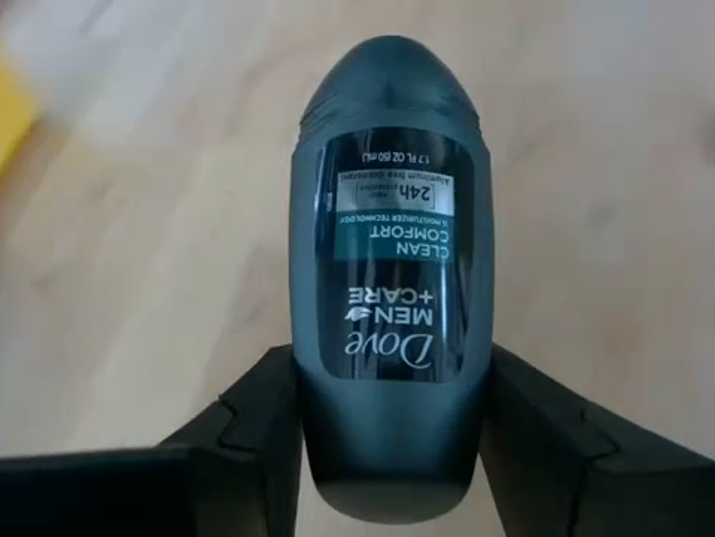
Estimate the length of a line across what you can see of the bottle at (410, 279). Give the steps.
Actual span: about 3.9 cm
Edges: (291, 279), (492, 279)
Span in the image = 492 - 291 = 201 px
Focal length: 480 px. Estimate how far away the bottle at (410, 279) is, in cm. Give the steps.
Depth = focal length * actual span / span in the image = 480 * 3.9 / 201 = 9.3 cm
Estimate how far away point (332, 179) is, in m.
0.094
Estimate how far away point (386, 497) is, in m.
0.085
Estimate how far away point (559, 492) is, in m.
0.065
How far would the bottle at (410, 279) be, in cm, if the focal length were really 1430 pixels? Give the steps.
Depth = focal length * actual span / span in the image = 1430 * 3.9 / 201 = 27.7 cm
